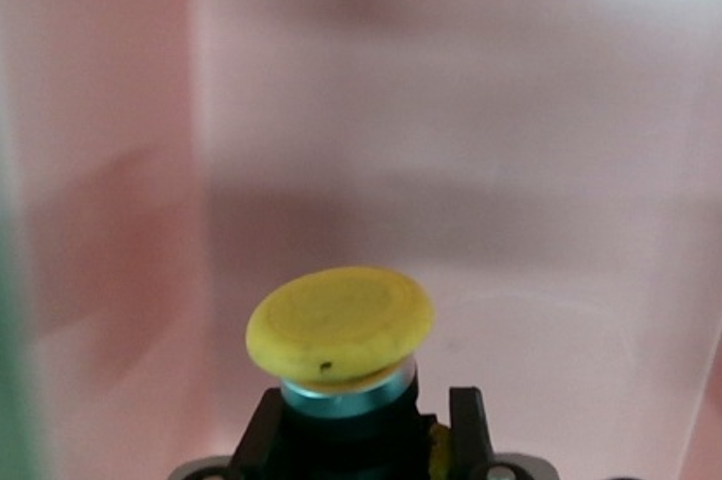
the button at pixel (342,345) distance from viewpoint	0.13 m
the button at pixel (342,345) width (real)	0.04 m
